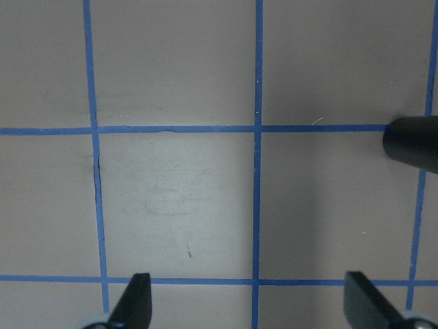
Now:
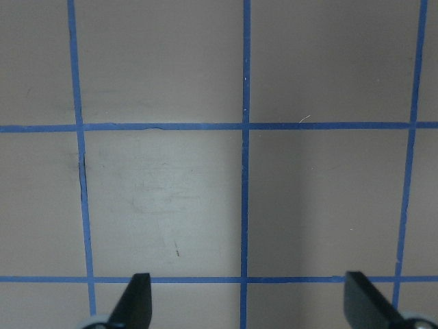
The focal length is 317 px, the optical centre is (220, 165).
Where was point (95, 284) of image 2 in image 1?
[108, 284]
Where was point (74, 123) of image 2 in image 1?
[89, 125]
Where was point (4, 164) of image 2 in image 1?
[21, 166]
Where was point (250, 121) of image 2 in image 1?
[262, 124]
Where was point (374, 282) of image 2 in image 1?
[386, 285]
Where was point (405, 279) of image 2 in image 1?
[419, 283]
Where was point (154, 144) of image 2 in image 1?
[167, 147]
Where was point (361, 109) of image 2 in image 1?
[373, 111]
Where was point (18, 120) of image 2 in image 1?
[36, 123]
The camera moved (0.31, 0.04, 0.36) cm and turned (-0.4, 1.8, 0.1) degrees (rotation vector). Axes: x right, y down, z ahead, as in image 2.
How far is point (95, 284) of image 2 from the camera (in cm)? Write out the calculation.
Match in image 1: (108, 284)
Lens distortion: small
Corrected for the turn = (108, 284) rotated by (0.4, -1.8, -0.1) degrees = (97, 283)
Disparity in x = 97 - 95 = 2 px, too small to triangulate
Depth ≈ 50.1 cm
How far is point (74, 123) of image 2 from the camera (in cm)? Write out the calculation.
Match in image 1: (89, 125)
Lens distortion: small
Corrected for the turn = (89, 125) rotated by (0.4, -1.8, -0.1) degrees = (77, 122)
Disparity in x = 77 - 74 = 3 px, too small to triangulate
Depth ≈ 46.1 cm
